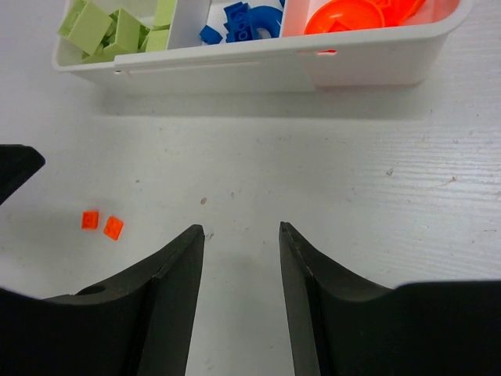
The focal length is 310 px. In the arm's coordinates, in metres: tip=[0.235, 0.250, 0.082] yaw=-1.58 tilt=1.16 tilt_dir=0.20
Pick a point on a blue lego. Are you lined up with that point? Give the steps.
Blue lego: pixel (209, 35)
Going straight down, the gripper lands at: (284, 239)
Offset right in the image ≈ -0.047 m
Offset up in the image ≈ 0.158 m
Image right, in the arm's axes = (cos(yaw), sin(yaw)) = (cos(-1.58), sin(-1.58)) = (-0.009, -1.000)
Image up, in the arm's axes = (-sin(yaw), cos(yaw)) = (1.000, -0.009)
Move = offset right × image right + offset up × image up = -0.047 × (-0.009, -1.000) + 0.158 × (1.000, -0.009) = (0.158, 0.046) m
Goal = tip + move = (0.235, 0.250) + (0.158, 0.046) = (0.393, 0.296) m
Distance to move = √(0.158² + 0.046²) = 0.165 m
Lined up (within 0.02 m)? 0.165 ≥ 0.02, so no
